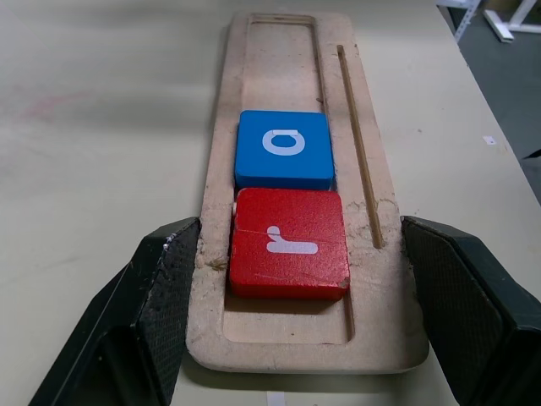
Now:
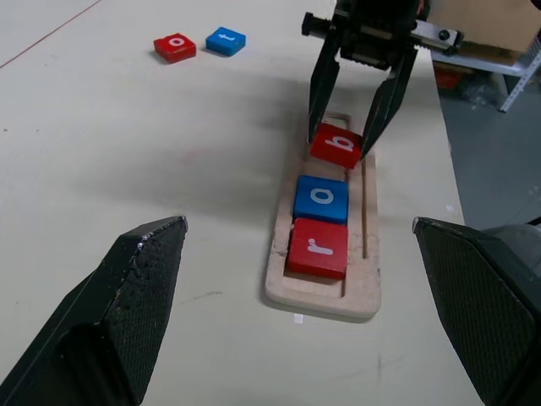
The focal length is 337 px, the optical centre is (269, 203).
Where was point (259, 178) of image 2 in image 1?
[172, 126]
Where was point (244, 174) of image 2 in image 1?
[144, 123]
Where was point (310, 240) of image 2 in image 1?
[271, 230]
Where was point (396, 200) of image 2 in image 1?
[408, 137]
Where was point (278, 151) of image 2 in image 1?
[203, 80]
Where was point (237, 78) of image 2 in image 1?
out of view
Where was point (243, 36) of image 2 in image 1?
out of view
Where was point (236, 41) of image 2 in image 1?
out of view
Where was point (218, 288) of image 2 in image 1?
hidden
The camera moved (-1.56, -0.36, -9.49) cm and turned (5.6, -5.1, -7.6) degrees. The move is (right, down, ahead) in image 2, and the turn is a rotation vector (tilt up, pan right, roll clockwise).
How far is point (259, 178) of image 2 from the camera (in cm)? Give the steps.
In image 1: (172, 126)
Lens distortion: small
With the camera's turn undone = (172, 126) rotated by (-5.6, 5.1, 7.6) degrees = (214, 151)
Shift in x = 214 - 259 = -45 px
Pixels from centre = 214 - 269 = -55 px
Depth = (focal length * move right - pixels from centre * move ahead) / shift = (337 * (-1.56) - (-55) * (-9.49)) / (-45) = (-525.72 - 521.95) / (-45) = -1047.67 / (-45) = 23.3 cm
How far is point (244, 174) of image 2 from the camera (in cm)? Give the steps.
In image 1: (144, 123)
Lens distortion: small
With the camera's turn undone = (144, 123) rotated by (-5.6, 5.1, 7.6) degrees = (188, 146)
Shift in x = 188 - 244 = -56 px
Pixels from centre = 188 - 269 = -81 px
Depth = (focal length * move right - pixels from centre * move ahead) / shift = (337 * (-1.56) - (-81) * (-9.49)) / (-56) = (-525.72 - 768.69) / (-56) = -1294.41 / (-56) = 23.1 cm
